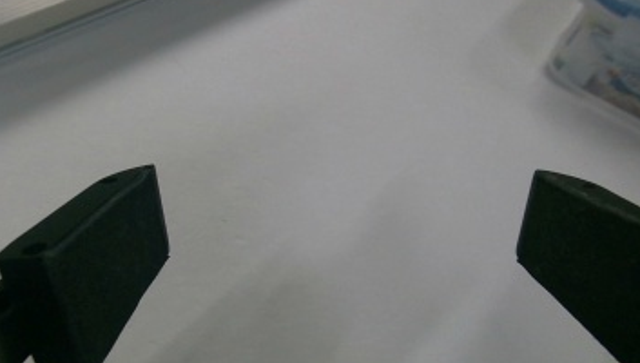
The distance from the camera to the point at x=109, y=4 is 0.20m.
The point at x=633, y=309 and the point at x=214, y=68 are 0.18m apart.
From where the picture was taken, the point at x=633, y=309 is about 0.07m away.
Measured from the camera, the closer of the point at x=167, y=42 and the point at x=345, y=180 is the point at x=345, y=180.
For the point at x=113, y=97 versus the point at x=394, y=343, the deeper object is the point at x=113, y=97.
